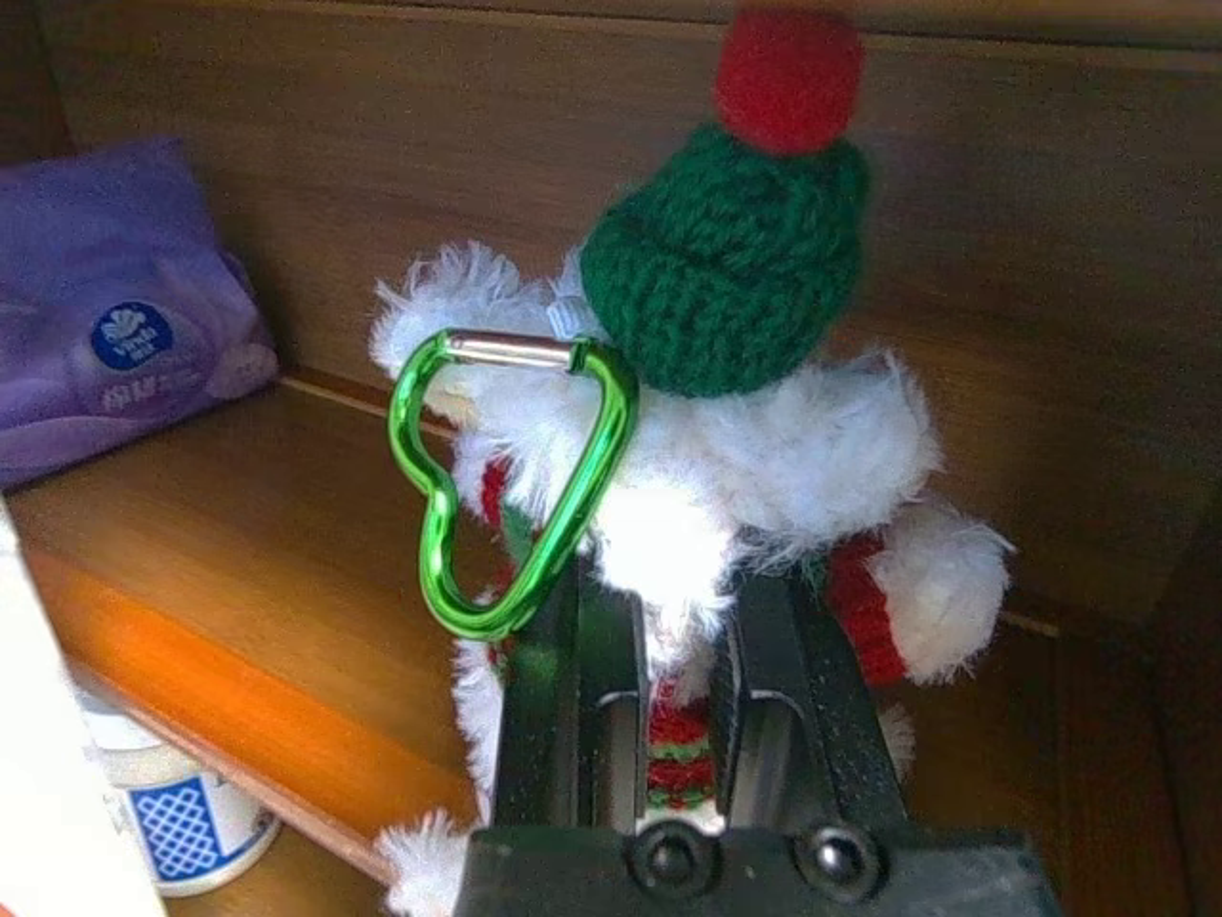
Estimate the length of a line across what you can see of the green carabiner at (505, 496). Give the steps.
True size ≈ 3.5 cm
Opposite edges: (495, 638), (518, 337)
Size in pixels = √((518 − 495)² + (638 − 337)²) = 302 px
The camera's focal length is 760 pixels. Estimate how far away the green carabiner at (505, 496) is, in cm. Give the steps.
Distance from the camera = focal length × true size ÷ size in pixels = 760 × 3.5 ÷ 302 = 8.8 cm
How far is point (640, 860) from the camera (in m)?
0.060
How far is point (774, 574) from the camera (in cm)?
8.7
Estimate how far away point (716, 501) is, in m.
0.085
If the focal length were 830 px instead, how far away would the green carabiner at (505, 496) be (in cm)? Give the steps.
Distance from the camera = focal length × true size ÷ size in pixels = 830 × 3.5 ÷ 302 = 9.6 cm
